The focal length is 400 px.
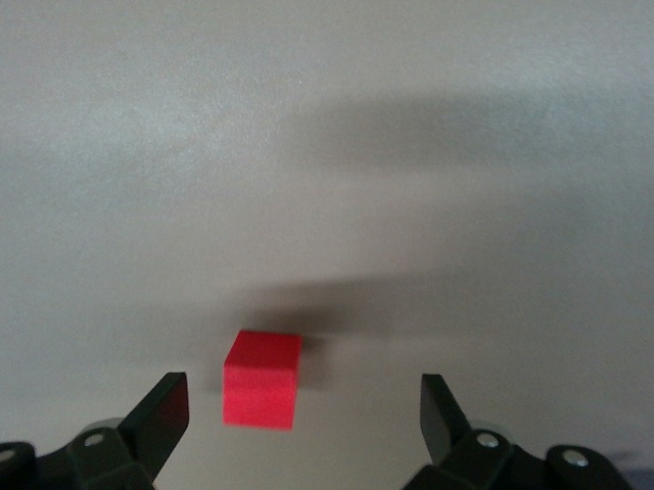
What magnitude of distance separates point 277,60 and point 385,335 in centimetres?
14.0

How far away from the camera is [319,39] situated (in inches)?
6.65

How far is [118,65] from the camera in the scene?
174mm

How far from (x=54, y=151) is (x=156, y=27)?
75 millimetres

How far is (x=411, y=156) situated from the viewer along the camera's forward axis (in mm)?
182

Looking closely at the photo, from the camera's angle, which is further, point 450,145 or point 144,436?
point 450,145

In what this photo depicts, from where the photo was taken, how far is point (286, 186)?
0.189 metres

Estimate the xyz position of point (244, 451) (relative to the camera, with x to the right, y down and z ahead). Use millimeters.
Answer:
(-48, 114, 221)

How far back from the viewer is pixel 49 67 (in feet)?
0.576

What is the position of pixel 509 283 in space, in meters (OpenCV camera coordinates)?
(0.088, 0.017, 0.193)

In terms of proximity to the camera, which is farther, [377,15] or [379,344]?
[379,344]

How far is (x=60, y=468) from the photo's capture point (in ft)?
0.328

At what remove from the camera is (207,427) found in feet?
0.716

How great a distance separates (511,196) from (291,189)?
0.337 ft

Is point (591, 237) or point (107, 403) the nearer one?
point (591, 237)

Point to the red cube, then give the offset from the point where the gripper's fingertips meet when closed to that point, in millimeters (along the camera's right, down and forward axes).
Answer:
(263, 381), offset (-20, -3, 14)

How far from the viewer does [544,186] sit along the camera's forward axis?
181mm

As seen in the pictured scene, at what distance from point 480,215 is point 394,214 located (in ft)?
0.132
